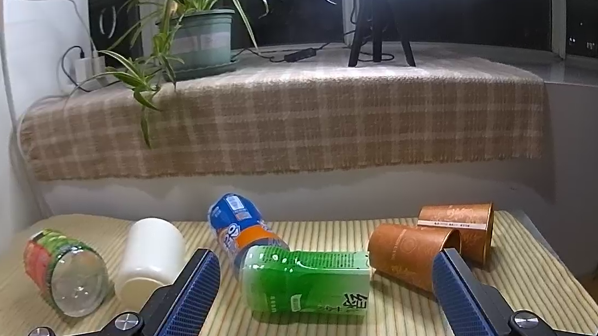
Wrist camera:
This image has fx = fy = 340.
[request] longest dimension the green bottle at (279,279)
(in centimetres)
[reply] 11.3 cm
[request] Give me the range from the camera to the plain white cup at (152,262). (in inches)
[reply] 11.0 in
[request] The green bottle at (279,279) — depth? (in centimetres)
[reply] 28.1 cm
